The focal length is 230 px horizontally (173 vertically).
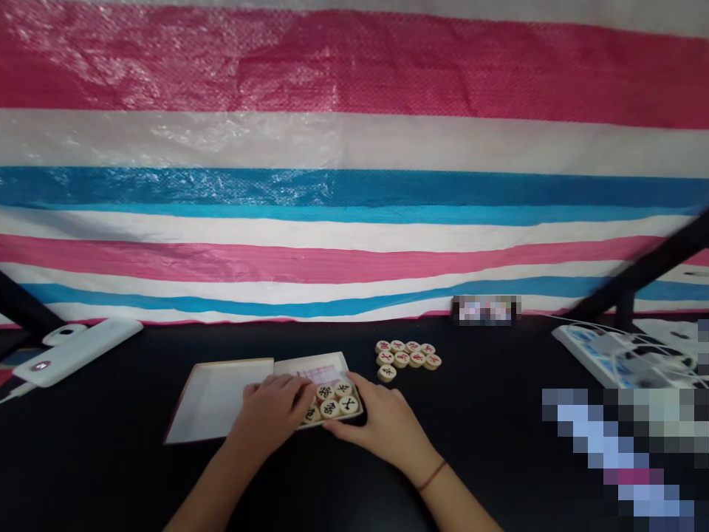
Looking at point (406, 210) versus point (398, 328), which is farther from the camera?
point (398, 328)

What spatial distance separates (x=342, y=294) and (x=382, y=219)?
0.17 m

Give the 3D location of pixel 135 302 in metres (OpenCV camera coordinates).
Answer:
(-0.372, 0.083, 0.367)

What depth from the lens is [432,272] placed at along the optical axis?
0.38m

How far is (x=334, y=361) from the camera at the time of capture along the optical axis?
40.9 centimetres

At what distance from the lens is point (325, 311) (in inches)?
16.84

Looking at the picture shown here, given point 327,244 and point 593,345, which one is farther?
point 593,345

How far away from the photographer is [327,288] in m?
0.36

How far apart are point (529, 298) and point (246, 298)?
622 millimetres

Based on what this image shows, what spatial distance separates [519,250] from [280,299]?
401 millimetres

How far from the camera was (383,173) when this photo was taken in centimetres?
24.0

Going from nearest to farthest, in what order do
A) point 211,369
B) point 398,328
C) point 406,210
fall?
point 406,210, point 211,369, point 398,328

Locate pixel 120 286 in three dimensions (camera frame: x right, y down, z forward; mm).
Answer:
(-349, 40, 319)

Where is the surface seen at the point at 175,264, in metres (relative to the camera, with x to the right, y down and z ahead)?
(-0.249, -0.003, 0.303)

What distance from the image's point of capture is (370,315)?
19.78 inches

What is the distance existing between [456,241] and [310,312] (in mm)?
287

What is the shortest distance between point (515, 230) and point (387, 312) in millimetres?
302

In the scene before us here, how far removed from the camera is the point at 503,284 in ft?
1.70

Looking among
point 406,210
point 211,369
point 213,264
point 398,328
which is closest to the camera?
point 406,210

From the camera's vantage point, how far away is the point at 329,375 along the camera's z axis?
39.1cm

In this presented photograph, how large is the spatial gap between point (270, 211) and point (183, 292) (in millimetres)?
228

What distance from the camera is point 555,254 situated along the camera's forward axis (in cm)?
44.8
